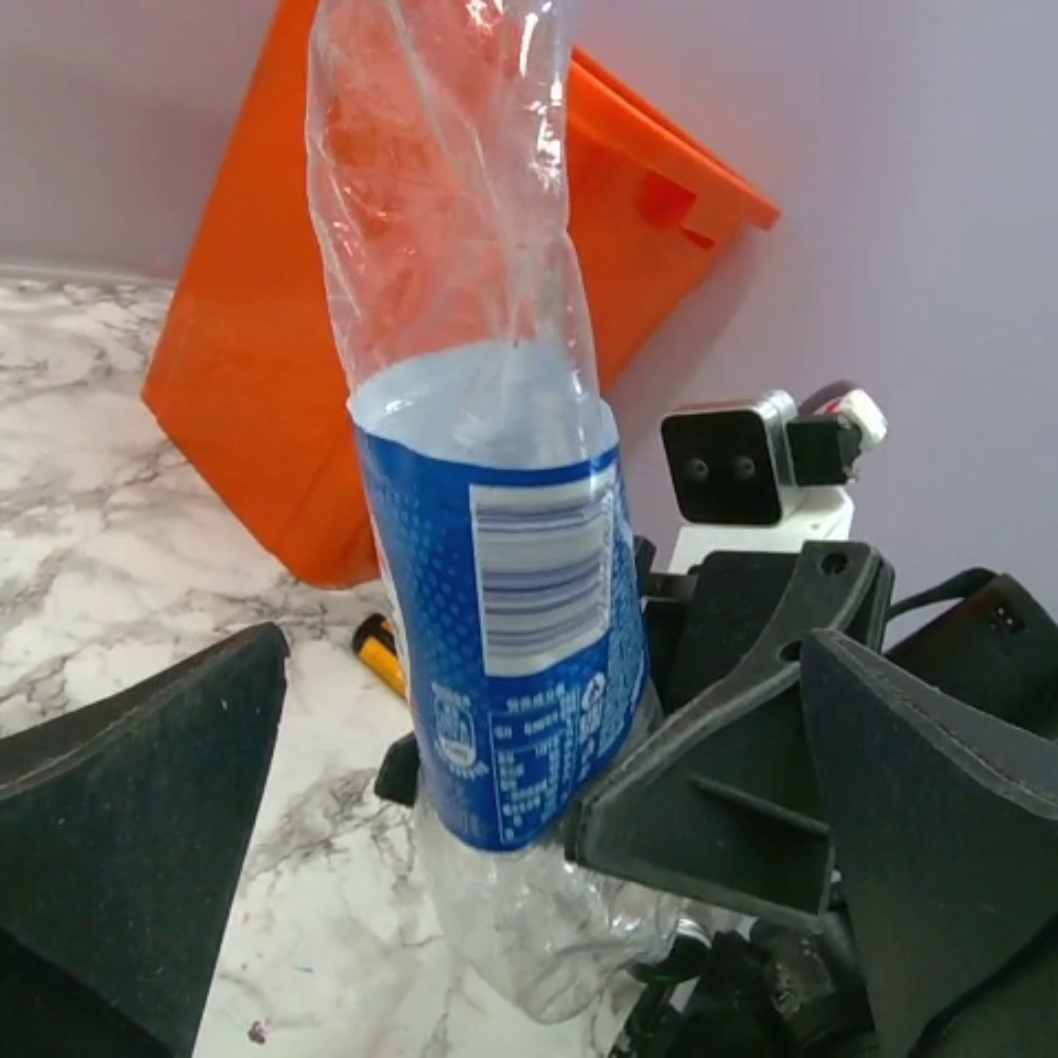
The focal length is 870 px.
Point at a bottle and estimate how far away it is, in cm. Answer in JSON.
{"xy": [437, 188], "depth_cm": 12.1}
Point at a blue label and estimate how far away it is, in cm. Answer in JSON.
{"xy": [512, 574], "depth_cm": 13.1}
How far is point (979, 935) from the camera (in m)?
0.084
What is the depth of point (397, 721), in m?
0.570
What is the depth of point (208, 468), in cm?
63.3
